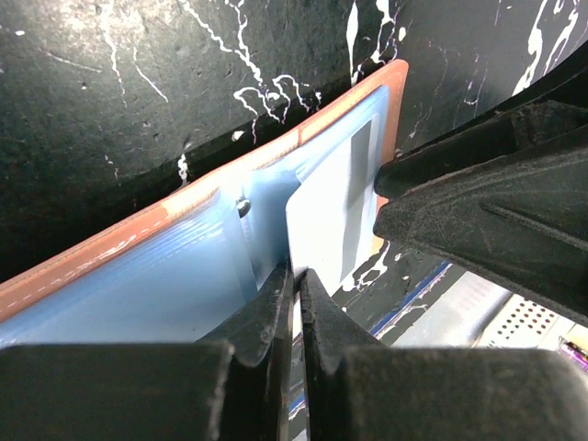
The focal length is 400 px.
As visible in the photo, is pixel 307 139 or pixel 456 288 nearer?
pixel 307 139

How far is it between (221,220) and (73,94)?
0.168 feet

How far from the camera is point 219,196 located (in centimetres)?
11.4

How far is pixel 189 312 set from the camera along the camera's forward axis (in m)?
0.127

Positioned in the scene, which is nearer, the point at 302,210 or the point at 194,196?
the point at 194,196

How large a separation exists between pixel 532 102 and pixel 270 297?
118 mm

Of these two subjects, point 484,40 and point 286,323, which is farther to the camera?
point 484,40

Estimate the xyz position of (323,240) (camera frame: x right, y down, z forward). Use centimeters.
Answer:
(1.2, 0.8, 15.7)

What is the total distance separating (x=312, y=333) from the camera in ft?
0.275

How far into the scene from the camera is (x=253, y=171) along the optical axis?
0.119 m

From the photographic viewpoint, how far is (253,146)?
0.119 metres

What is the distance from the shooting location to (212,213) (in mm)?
115

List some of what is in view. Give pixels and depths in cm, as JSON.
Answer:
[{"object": "card holder", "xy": [117, 284], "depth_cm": 10.3}]

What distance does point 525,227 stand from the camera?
0.405 ft

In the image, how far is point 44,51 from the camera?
2.88 inches

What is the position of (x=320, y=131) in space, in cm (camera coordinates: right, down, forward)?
(0.9, -2.9, 13.0)

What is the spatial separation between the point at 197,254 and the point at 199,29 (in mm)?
60
